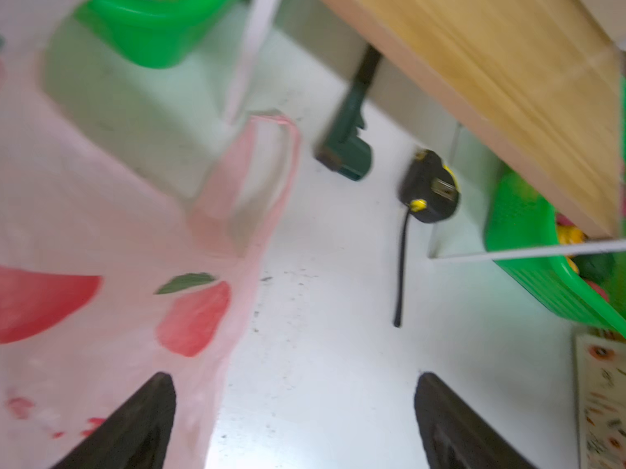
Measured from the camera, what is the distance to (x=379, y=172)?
34.4 cm

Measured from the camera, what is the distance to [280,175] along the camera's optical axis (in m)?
0.29

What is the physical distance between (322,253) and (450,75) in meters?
0.18

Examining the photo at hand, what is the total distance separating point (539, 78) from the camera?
207mm

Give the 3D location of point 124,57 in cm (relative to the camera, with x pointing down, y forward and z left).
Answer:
(-14.7, 23.4, 16.8)

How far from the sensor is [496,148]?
183 mm

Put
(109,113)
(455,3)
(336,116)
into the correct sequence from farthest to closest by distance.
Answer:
(336,116), (109,113), (455,3)

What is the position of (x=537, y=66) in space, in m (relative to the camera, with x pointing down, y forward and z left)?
(-0.114, 0.209, -0.162)

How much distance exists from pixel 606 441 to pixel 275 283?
0.51 meters

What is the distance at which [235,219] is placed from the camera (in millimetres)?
258

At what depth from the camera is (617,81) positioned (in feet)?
0.88

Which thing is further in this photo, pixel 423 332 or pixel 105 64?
pixel 423 332

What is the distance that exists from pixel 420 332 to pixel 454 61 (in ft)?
0.87

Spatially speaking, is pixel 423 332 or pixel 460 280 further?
pixel 460 280

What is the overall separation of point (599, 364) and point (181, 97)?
25.71 inches

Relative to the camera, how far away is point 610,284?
43.7 centimetres

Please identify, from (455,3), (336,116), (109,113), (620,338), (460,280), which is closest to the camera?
(455,3)

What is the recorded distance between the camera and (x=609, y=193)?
22.4cm

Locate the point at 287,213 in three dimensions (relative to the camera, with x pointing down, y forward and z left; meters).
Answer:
(-0.020, 0.282, 0.027)

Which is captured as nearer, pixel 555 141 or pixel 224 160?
pixel 555 141

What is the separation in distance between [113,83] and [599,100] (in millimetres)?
416

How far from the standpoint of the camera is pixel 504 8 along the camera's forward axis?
202 mm

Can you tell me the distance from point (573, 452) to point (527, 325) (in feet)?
0.58
